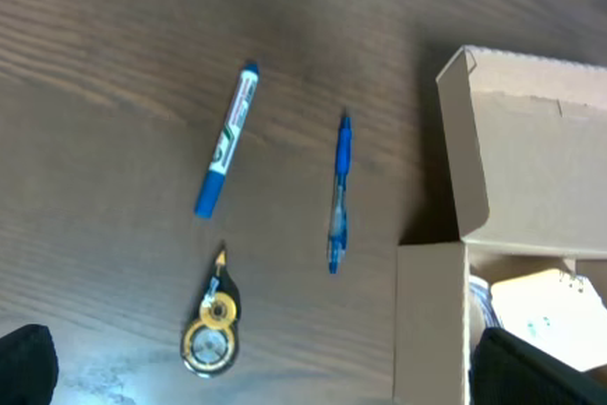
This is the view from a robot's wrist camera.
Operator: If you stood beside the camera facing the same way as the lens, which side is the blue cap at pixel (211,185) on, left or right?
Robot: Left
Operator: A bar sliding in from the right side of the image would reach which one last, the blue pen at pixel (345,134) or the blue marker at pixel (226,141)?
Robot: The blue marker
Operator: Copying the photo's arrangement of the blue cap at pixel (211,185) and the blue pen at pixel (345,134) onto a shelf, which side would the blue pen at pixel (345,134) occupy, right or left?
Robot: Right
